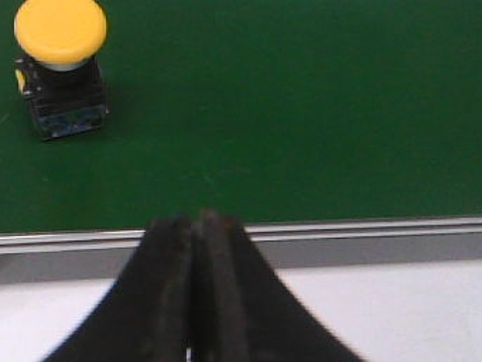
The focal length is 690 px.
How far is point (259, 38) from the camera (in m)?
0.39
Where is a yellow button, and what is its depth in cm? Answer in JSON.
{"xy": [60, 23], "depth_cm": 28.6}
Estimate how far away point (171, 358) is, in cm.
7.7
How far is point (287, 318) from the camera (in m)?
0.08
